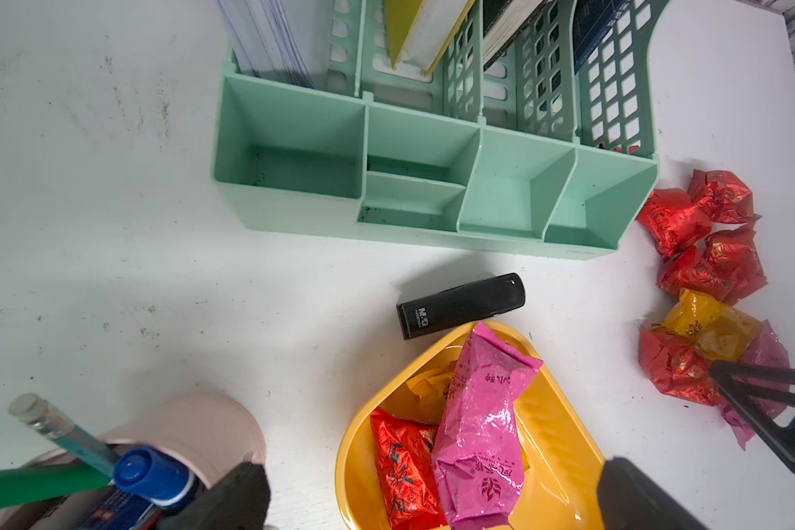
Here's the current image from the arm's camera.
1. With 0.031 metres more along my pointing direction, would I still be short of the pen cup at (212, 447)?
Yes.
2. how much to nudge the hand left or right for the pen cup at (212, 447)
4 inches to the left.
